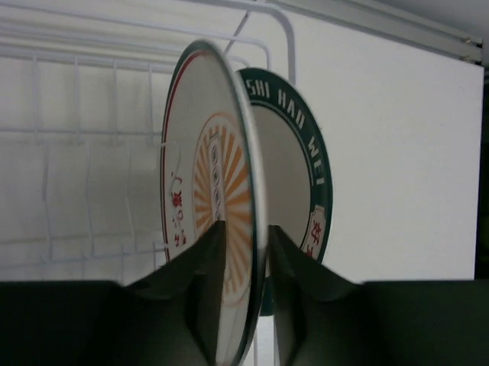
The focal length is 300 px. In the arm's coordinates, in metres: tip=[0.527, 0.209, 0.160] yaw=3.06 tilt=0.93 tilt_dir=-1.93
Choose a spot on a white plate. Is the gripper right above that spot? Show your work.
White plate: at (219, 184)
Going straight down, the gripper lands at: (244, 230)
Offset right in the image ≈ -0.011 m
Offset up in the image ≈ 0.022 m
Image right, in the arm's axes = (cos(yaw), sin(yaw)) = (cos(3.06), sin(3.06)) = (-0.997, 0.082)
Image up, in the arm's axes = (-sin(yaw), cos(yaw)) = (-0.082, -0.997)
Move = offset right × image right + offset up × image up = -0.011 × (-0.997, 0.082) + 0.022 × (-0.082, -0.997) = (0.009, -0.023) m
Target = tip + move = (0.527, 0.209) + (0.009, -0.023) = (0.536, 0.186) m
Length of the move = √(0.009² + (-0.023)²) = 0.025 m
Lined up (within 0.02 m)? 0.025 ≥ 0.02, so no
